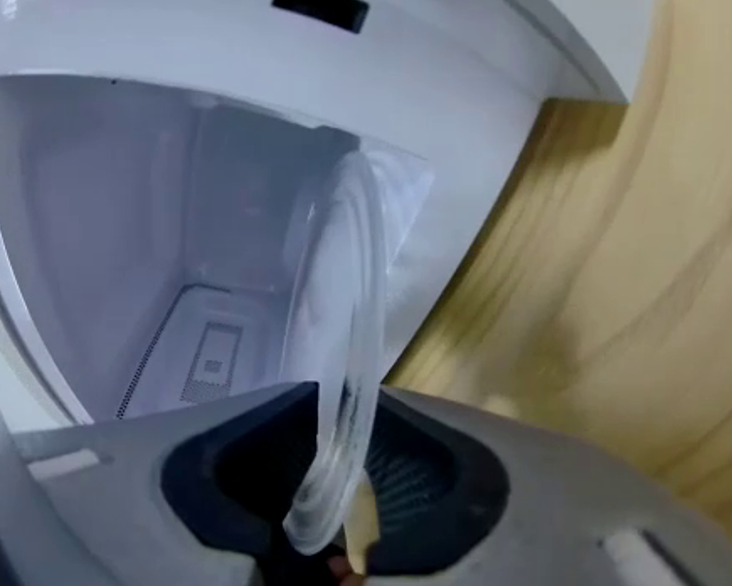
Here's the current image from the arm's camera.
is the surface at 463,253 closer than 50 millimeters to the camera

no

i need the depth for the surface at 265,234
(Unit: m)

~0.34 meters

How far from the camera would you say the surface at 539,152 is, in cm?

~9 centimeters

